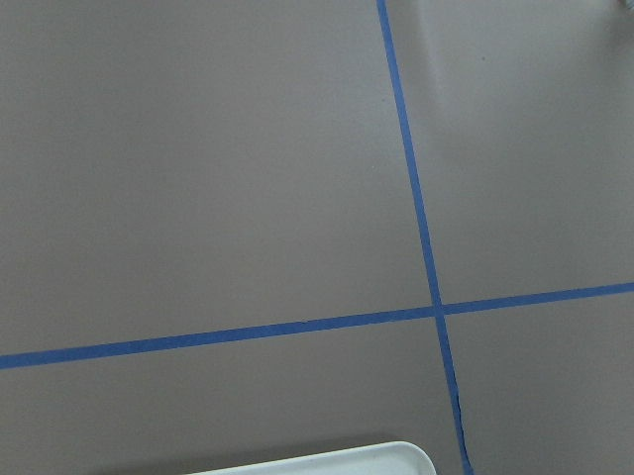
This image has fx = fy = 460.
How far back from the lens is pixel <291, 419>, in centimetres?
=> 39 centimetres from the camera.
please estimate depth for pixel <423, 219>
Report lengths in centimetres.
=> Approximately 47 centimetres.
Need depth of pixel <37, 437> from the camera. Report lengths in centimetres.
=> It's about 34 centimetres away.
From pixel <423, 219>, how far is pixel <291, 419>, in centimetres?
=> The distance is about 23 centimetres.
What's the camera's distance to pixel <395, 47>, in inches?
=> 20 inches or so.
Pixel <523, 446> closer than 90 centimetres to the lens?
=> yes
